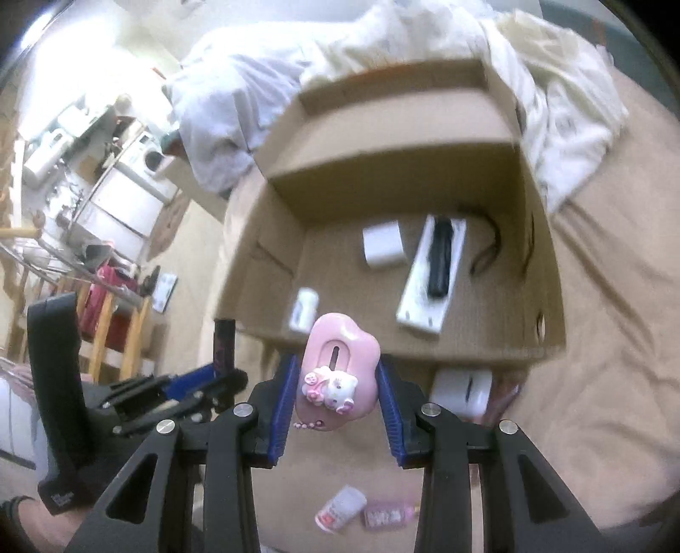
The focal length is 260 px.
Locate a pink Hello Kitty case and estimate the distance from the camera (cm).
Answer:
(340, 365), 12.2 cm

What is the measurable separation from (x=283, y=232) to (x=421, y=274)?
0.176 m

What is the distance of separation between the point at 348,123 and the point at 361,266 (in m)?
0.187

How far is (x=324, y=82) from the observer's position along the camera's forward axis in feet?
1.076

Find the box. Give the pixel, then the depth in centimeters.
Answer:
[548,297], 14.2 centimeters

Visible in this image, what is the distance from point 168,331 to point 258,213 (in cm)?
138.7

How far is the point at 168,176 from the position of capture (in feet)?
2.499

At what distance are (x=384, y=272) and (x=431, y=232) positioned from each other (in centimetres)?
6.8

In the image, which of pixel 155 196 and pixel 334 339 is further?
pixel 155 196

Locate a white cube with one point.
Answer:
[382,246]

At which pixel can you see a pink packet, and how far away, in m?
(386, 516), 0.165 m

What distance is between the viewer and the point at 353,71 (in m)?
0.309

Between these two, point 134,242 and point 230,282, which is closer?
point 230,282

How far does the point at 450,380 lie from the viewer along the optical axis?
0.647ft

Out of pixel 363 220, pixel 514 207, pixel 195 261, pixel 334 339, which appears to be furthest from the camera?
pixel 195 261

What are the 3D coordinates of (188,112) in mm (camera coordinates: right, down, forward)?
(-306, -370, 371)

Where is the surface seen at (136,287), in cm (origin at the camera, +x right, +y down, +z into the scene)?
(-161.4, -5.8, 163.2)

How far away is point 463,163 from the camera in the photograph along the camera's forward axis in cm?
20.6

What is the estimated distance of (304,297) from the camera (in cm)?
29.2

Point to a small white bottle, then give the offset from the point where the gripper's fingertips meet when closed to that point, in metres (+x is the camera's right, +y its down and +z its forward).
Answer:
(304, 308), offset (-0.038, -0.021, 0.159)

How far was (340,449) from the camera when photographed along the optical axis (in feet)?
0.741

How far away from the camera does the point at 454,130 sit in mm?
197
